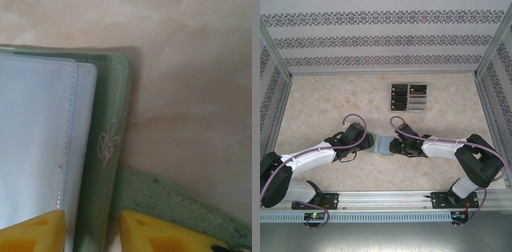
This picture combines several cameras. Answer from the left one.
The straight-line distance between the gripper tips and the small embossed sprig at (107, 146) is 31 millimeters.
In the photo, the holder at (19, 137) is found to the left of the gripper.
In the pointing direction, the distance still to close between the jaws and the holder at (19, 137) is 23 millimeters.
